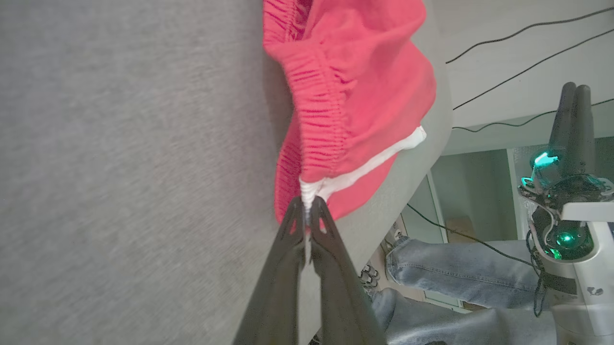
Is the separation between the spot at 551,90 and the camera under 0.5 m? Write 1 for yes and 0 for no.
0
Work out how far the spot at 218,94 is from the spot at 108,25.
Approximately 5 cm.
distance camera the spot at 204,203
I'd estimate 13 cm.
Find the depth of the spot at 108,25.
It's about 10 cm away.
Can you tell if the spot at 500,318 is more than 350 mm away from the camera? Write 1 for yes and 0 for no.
1
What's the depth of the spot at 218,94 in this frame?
The depth is 13 cm.
